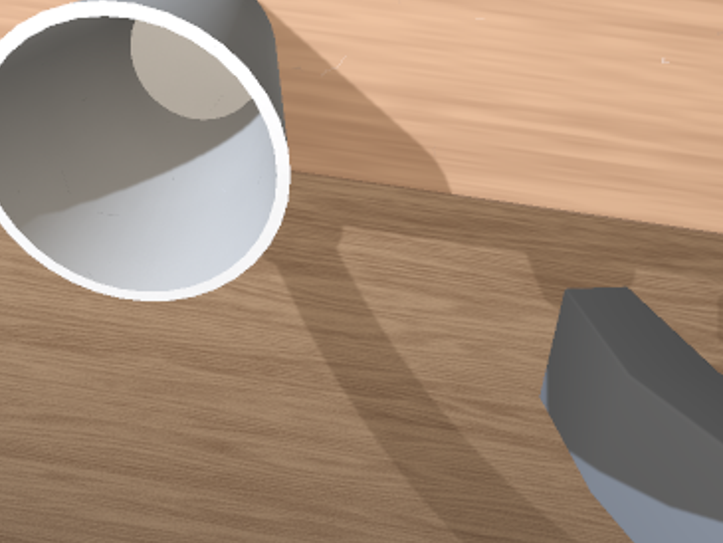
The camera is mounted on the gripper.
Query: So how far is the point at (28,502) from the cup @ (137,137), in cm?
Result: 180.6
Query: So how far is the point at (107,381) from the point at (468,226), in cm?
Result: 84.2
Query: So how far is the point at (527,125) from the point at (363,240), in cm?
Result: 100.3
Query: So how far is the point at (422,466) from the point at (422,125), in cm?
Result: 144.7
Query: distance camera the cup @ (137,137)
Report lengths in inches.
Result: 8.1
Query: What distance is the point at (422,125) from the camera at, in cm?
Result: 23.5
